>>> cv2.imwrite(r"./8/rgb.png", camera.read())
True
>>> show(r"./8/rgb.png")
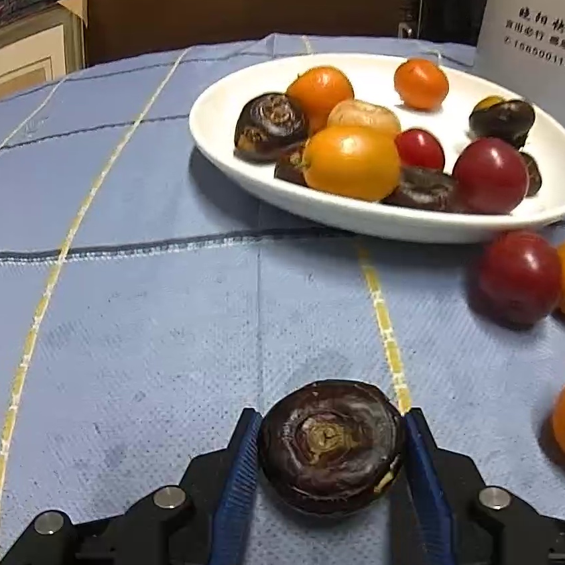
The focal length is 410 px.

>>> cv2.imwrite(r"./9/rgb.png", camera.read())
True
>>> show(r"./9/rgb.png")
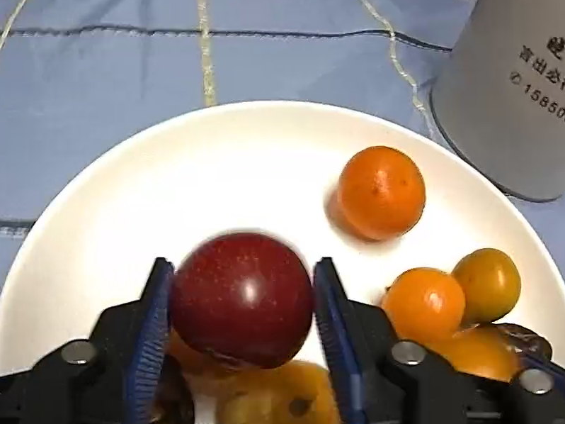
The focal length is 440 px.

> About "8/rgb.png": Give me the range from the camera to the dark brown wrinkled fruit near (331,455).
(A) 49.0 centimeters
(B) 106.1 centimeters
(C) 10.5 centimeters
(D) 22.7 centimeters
(C)
